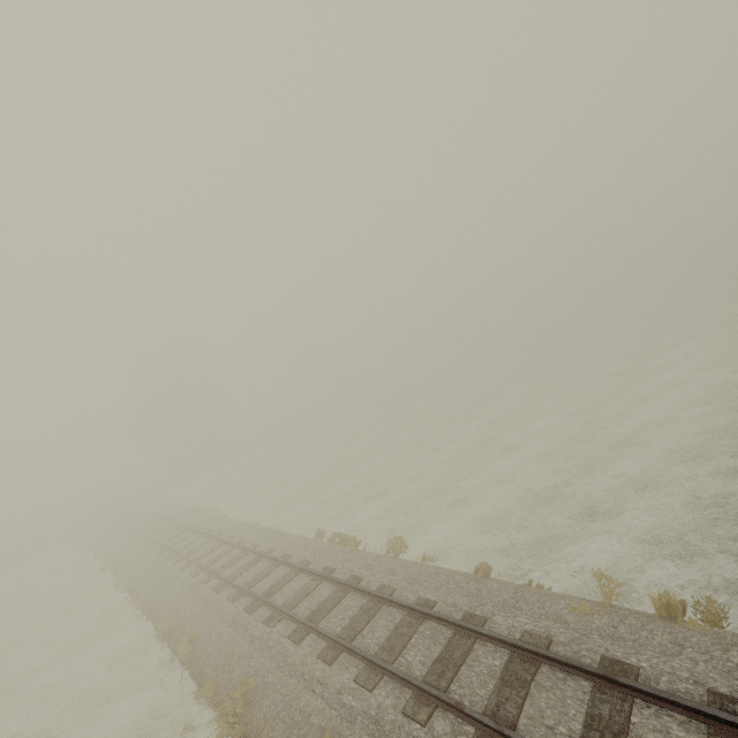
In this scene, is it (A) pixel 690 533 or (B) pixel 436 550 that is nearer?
(A) pixel 690 533

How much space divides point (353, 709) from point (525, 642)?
3666 millimetres

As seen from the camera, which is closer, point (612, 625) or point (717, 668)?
point (717, 668)

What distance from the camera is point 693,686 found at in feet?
18.5

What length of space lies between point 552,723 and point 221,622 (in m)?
10.3

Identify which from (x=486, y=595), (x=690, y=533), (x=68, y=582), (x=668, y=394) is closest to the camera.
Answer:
(x=486, y=595)

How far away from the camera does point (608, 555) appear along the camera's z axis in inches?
398

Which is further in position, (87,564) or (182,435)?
(182,435)

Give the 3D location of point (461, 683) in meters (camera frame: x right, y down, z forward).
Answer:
(1.77, 5.98, 7.02)

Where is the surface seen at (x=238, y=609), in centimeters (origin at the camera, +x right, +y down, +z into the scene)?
(-431, 792, 1216)

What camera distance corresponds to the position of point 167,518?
86.7ft

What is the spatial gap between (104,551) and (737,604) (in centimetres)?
3188

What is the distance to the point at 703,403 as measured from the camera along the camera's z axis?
16.5 metres

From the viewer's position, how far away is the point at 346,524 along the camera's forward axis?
18297 mm

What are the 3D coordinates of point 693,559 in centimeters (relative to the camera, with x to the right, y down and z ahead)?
(787, 463, 895)

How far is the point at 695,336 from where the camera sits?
26.9m

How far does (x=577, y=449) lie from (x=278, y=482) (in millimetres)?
22138

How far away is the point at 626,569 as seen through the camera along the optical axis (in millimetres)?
9422

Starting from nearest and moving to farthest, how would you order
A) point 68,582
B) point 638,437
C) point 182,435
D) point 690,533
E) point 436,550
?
point 690,533, point 436,550, point 638,437, point 68,582, point 182,435
